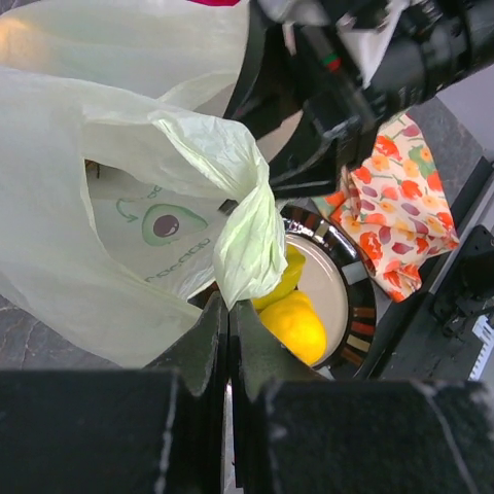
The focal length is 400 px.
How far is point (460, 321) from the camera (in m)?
0.557
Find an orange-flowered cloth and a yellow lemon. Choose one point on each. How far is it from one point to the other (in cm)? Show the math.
Orange-flowered cloth: pixel (389, 205), depth ≈ 53.2 cm
Yellow lemon: pixel (291, 319), depth ≈ 39.3 cm
Gap across the image ≈ 19.6 cm
Depth gap = 53.2 − 39.3 = 13.9 cm
Distance = √(gap across the image² + depth gap²) = √(19.6² + 13.9²) = 24.0 cm
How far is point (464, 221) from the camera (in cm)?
64.7
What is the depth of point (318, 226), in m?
0.499
